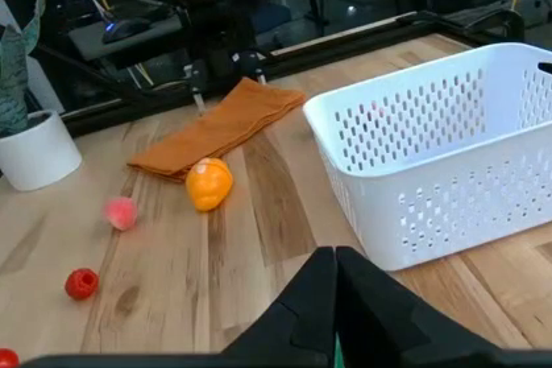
Operator: How far in front of the tool tip does the tub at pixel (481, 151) sit along the approach axis, ignoring sideways offset?
1: 6 cm
2: 14 cm
Robot: 2
Operator: Should the TCP slide left or right to align with the tub?
1: right
2: left
Robot: 1
